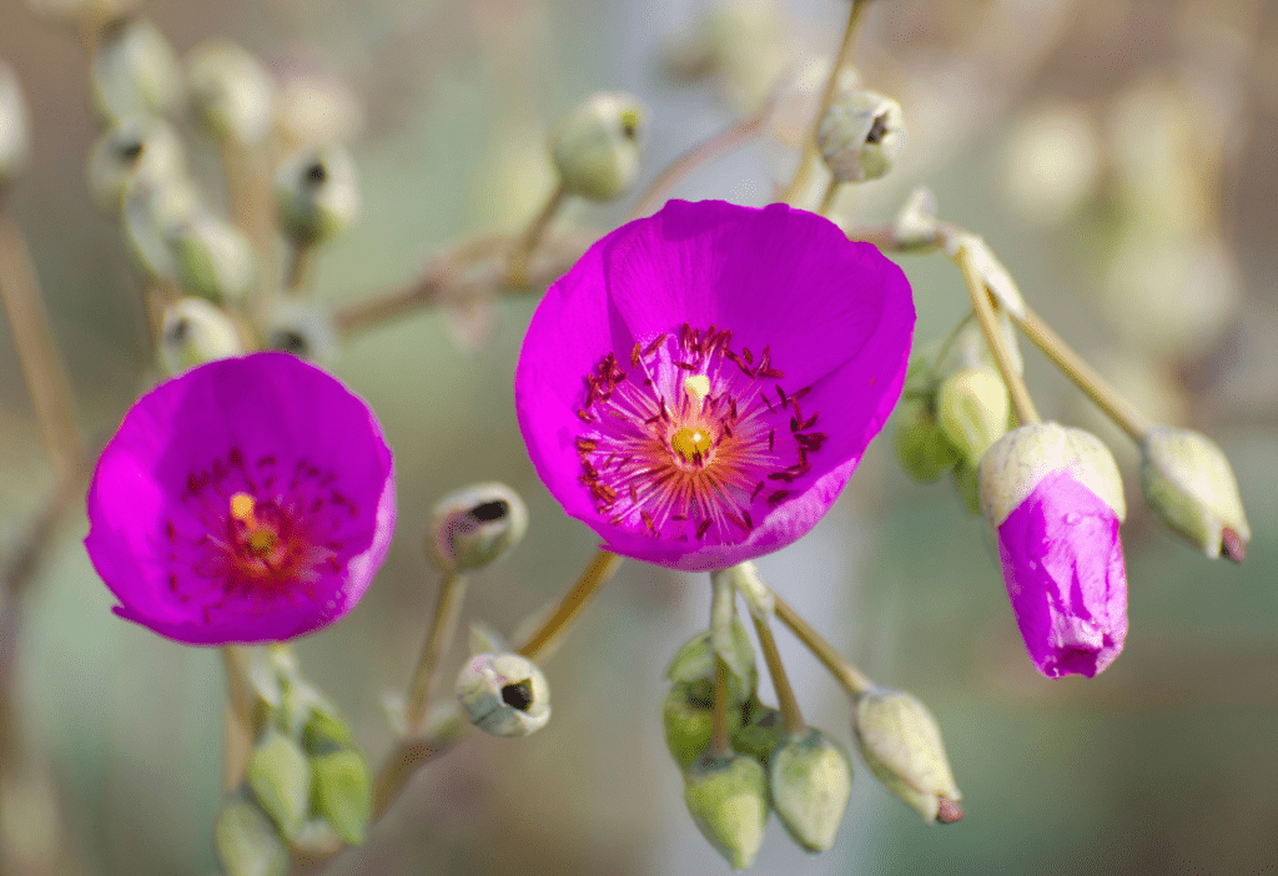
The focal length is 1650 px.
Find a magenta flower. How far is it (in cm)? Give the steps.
Pixel: (710, 381)
Edge pixels: (546, 484), (895, 266)
Apparent size = √((895 − 546)² + (484 − 266)²) = 411 px
Physical size ≈ 4.7 cm
Depth = focal length × physical size ÷ apparent size = 1650 × 4.7 ÷ 411 = 18.9 cm
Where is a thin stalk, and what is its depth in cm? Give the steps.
Pixel: (997, 341)
Edge pixels: (960, 250), (1029, 423)
Apparent size = √((1029 − 960)² + (423 − 250)²) = 186 px
Physical size ≈ 2.0 cm
Depth = focal length × physical size ÷ apparent size = 1650 × 2.0 ÷ 186 = 17.7 cm
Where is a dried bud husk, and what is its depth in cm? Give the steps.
Pixel: (906, 751)
Edge pixels: (866, 691), (949, 819)
Apparent size = √((949 − 866)² + (819 − 691)²) = 153 px
Physical size ≈ 1.6 cm
Depth = focal length × physical size ÷ apparent size = 1650 × 1.6 ÷ 153 = 17.3 cm
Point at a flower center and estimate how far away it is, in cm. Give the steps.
Pixel: (692, 438)
Edge pixels: (577, 441), (824, 436)
Apparent size = √((824 − 577)² + (441 − 436)²) = 247 px
Physical size ≈ 3.0 cm
Depth = focal length × physical size ÷ apparent size = 1650 × 3.0 ÷ 247 = 20.0 cm
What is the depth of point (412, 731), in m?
0.186
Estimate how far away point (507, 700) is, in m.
0.166
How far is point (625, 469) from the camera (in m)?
0.205
